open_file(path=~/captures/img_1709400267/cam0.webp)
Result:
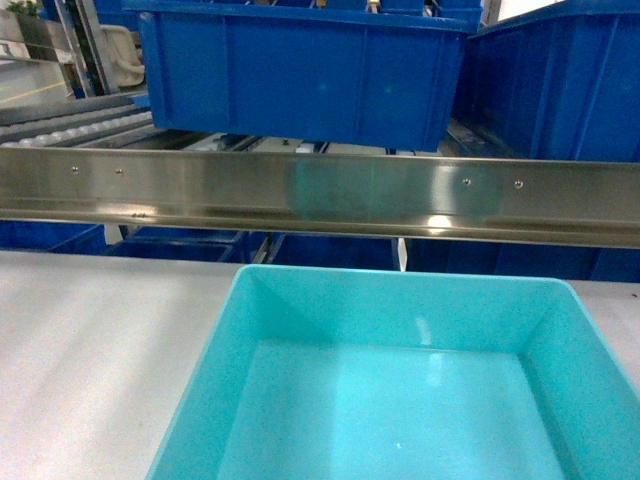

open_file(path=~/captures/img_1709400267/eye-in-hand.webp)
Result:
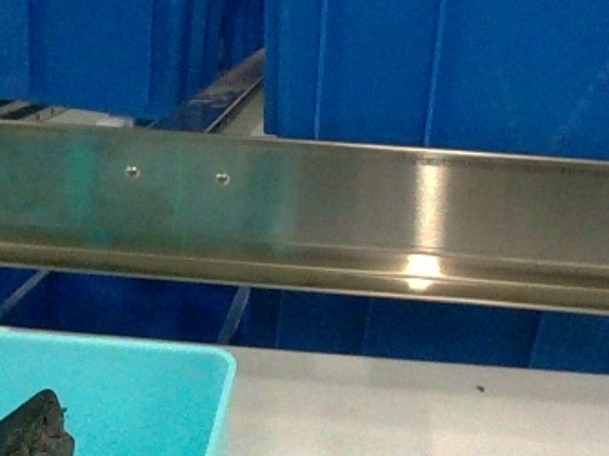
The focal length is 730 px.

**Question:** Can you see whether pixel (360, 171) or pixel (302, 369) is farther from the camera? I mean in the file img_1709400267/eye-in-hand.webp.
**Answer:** Pixel (302, 369)

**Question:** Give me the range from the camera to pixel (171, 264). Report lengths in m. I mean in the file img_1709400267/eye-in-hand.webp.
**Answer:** ~0.478 meters

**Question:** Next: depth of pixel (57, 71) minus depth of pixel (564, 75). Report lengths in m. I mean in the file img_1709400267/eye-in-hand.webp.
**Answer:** ~0.177 meters

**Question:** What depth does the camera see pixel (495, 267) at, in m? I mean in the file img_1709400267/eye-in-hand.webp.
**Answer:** ~0.455 meters

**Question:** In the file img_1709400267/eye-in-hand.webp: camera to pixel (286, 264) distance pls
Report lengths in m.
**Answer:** ~0.468 meters

